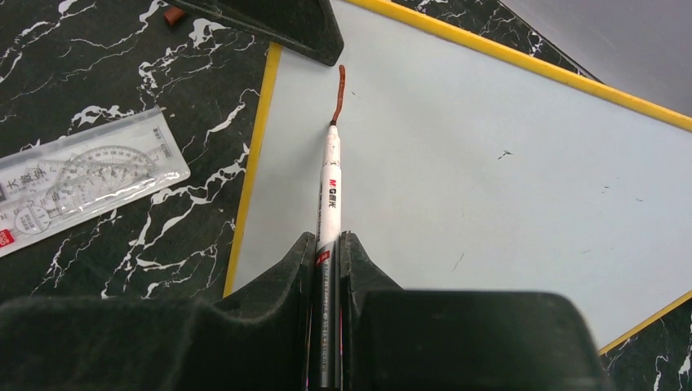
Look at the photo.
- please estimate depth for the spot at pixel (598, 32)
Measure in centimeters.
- Approximately 51.5 centimeters.
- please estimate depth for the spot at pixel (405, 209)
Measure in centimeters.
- Approximately 22.5 centimeters.
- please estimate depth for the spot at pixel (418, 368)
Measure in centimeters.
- Approximately 3.0 centimeters.
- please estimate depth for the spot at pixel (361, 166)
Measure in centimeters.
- Approximately 20.6 centimeters.
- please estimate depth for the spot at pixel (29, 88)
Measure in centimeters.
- Approximately 33.2 centimeters.
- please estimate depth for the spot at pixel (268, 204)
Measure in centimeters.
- Approximately 22.3 centimeters.
